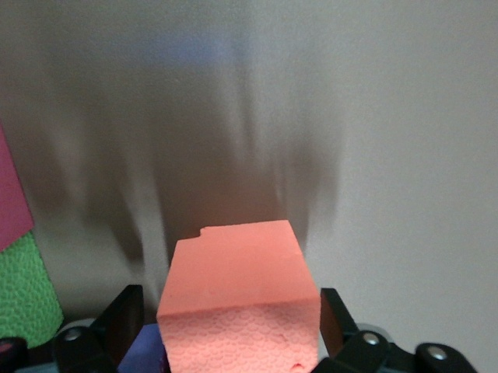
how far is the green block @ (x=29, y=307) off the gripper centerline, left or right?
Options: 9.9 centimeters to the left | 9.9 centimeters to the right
9.9 centimeters to the left
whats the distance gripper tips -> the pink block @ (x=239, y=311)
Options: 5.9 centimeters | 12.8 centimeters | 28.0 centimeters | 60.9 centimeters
5.9 centimeters
